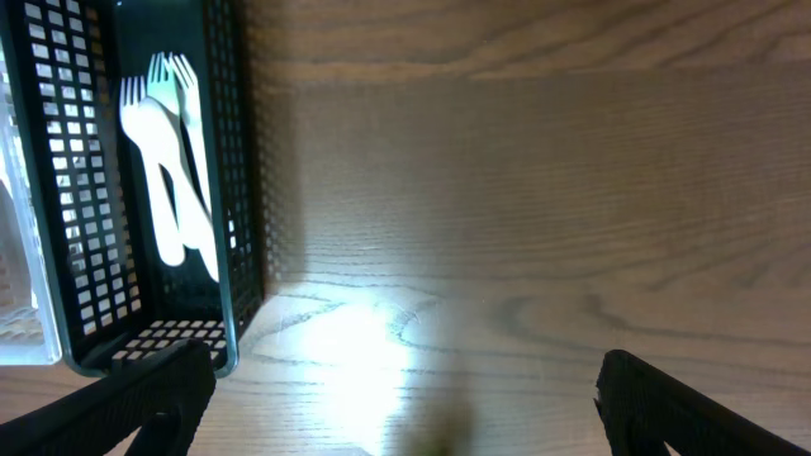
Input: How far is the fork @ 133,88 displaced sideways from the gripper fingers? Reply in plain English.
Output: That's 8.5 inches to the left.
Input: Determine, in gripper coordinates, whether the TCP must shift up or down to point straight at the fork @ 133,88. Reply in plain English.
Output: In the gripper's frame, pointing straight at the fork @ 133,88 requires the gripper to move up.
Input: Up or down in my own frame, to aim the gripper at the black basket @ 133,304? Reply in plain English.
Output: To aim directly at the black basket @ 133,304, the end effector must shift, in its own frame, down.
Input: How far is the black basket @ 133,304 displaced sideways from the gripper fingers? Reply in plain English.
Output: That's 9.0 inches to the left.
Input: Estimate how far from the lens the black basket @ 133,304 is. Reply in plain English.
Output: The camera is 13.6 inches from the black basket @ 133,304.
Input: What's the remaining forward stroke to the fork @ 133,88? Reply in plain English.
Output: The fork @ 133,88 is 10.6 inches ahead.
